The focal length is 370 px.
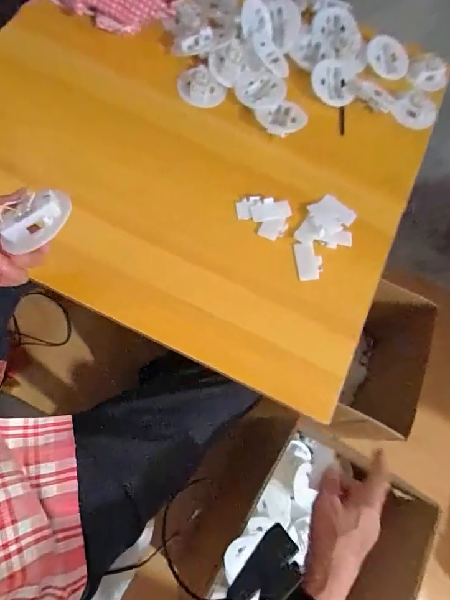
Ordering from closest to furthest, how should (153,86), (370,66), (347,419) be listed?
1. (153,86)
2. (370,66)
3. (347,419)

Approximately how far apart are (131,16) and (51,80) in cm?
13.8

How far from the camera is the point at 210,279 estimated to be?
43.0cm

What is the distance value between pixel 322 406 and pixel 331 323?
0.092 meters

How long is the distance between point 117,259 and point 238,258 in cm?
14.1

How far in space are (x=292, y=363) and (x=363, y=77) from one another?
420 mm

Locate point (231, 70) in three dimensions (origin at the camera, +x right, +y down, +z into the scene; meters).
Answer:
(0.007, -0.309, 0.507)

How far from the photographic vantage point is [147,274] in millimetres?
418

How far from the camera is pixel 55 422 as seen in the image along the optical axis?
1.274 ft

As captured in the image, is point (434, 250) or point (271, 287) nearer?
point (271, 287)

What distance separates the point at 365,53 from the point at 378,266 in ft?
1.078

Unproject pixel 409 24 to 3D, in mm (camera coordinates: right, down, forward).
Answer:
(284, -428, 607)

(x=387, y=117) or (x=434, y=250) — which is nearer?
(x=387, y=117)

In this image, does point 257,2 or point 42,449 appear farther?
point 257,2

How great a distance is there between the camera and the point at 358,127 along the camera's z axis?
53.3 centimetres

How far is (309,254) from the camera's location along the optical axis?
449 mm

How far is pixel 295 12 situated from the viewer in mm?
556

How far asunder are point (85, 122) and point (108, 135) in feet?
0.120

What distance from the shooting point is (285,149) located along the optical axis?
19.18 inches

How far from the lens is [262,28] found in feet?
1.735

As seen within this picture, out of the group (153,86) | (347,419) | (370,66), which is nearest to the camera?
(153,86)

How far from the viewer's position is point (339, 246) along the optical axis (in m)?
0.460

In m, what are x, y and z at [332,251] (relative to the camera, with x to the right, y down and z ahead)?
(0.128, -0.058, 0.456)
